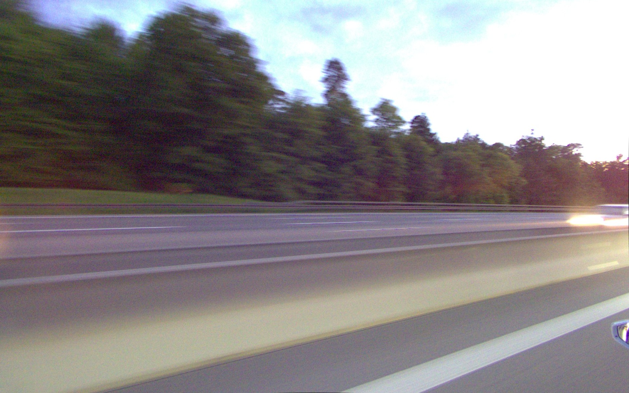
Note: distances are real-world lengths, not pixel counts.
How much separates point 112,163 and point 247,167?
12.9 meters

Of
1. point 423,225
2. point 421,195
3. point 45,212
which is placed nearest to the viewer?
point 423,225

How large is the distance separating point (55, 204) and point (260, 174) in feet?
65.2

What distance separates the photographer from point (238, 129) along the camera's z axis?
33.9 meters

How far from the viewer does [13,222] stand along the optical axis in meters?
15.0

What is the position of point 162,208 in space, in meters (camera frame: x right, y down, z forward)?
(-11.53, 0.72, 24.15)

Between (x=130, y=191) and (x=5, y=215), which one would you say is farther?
(x=130, y=191)

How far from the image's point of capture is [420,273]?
14.4 ft

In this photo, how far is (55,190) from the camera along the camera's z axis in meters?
25.1

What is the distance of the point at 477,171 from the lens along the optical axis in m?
59.4

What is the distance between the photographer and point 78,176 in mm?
29157

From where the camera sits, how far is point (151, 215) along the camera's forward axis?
20.9 meters

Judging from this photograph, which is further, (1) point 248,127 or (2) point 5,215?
(1) point 248,127

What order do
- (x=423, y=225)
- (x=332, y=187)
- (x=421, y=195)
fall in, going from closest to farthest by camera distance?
(x=423, y=225) < (x=332, y=187) < (x=421, y=195)

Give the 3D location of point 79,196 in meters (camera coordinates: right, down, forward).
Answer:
(-18.27, -0.16, 24.78)

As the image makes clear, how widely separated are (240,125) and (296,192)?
10164 millimetres

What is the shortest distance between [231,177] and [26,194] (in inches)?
643

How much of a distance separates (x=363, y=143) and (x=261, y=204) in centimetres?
2174

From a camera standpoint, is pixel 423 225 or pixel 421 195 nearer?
pixel 423 225

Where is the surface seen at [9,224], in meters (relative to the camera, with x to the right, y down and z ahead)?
(-13.24, 1.07, 13.88)

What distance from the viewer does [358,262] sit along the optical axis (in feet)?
12.6

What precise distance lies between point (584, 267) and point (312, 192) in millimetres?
34501

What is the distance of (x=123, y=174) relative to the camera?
31.5 metres
